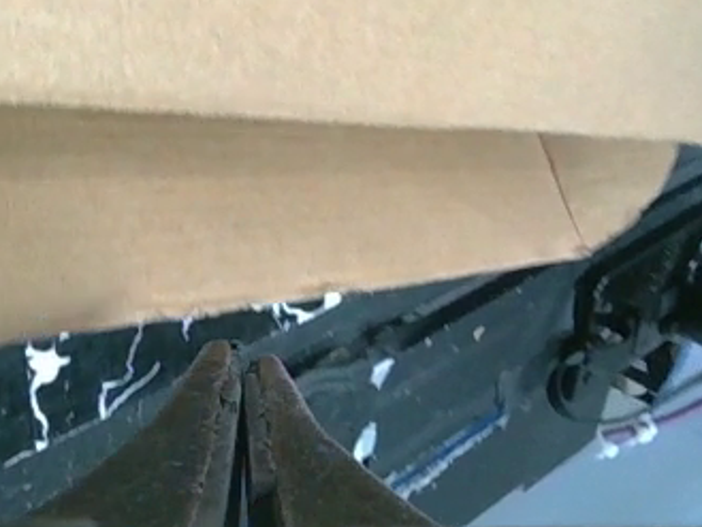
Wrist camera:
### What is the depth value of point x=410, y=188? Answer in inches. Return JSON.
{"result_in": 9.2}

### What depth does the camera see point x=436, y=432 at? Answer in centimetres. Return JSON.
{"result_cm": 36.7}

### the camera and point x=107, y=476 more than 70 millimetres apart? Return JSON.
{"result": true}

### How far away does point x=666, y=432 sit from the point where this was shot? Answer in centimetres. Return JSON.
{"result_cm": 57.8}

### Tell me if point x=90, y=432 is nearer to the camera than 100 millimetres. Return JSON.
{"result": false}

